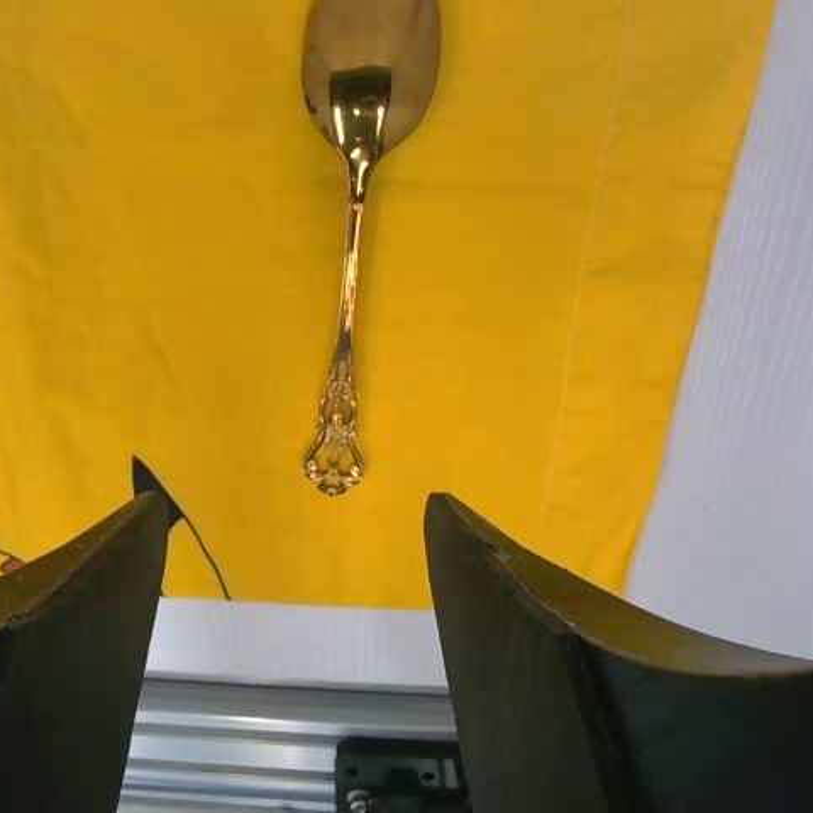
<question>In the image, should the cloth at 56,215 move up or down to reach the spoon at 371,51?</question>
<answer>up</answer>
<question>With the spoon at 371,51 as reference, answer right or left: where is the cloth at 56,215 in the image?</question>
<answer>left</answer>
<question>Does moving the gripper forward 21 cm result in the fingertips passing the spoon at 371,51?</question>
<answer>yes</answer>
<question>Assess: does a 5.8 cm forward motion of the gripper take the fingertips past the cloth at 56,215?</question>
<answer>no</answer>
